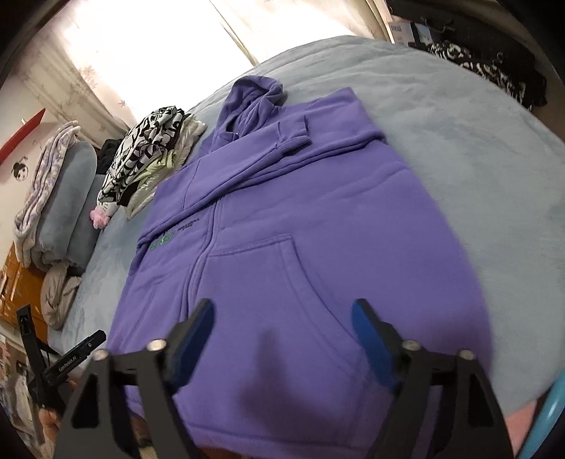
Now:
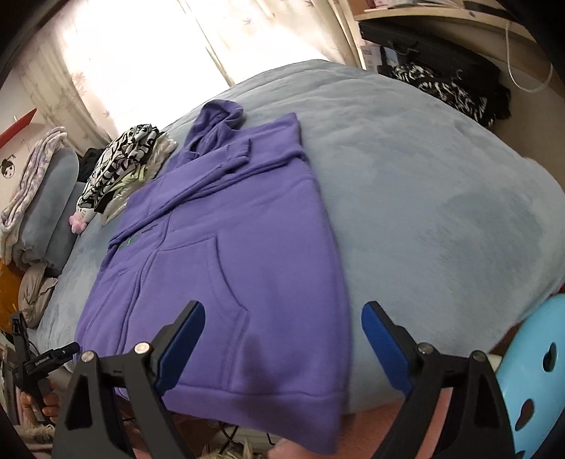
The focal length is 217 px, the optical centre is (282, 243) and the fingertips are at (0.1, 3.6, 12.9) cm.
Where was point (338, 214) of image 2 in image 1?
[448, 215]
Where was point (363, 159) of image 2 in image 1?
[452, 148]
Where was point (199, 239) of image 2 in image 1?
[266, 242]
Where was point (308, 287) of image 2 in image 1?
[441, 305]
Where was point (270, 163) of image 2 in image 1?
[344, 145]
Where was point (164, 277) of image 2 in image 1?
[224, 294]
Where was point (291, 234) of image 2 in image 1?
[407, 241]
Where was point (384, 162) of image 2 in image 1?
[475, 154]
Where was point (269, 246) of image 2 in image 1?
[380, 257]
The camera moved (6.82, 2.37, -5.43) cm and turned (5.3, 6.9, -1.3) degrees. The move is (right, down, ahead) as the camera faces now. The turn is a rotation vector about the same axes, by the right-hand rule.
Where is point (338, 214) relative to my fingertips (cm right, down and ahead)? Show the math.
Same point in image 1: (448, 215)
Lens distortion: too large to triangulate
Depth by eye: about 21.9 cm
Right of the camera: about 5.8 cm
Down from the camera: about -2.9 cm
Offset = (right, down, depth) - fingertips = (5.8, -2.9, 21.9) - (0.1, 3.6, 12.9) = (5.7, -6.5, 9.0) cm
Between the fingers? no
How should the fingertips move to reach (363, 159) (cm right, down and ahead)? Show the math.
Same point in image 1: (452, 148)
Lens distortion: too large to triangulate
Depth by eye: about 26.2 cm
Right of the camera: about 10.9 cm
Down from the camera: about -11.2 cm
Offset = (right, down, depth) - fingertips = (10.9, -11.2, 26.2) - (0.1, 3.6, 12.9) = (10.8, -14.8, 13.3) cm
Between the fingers? no
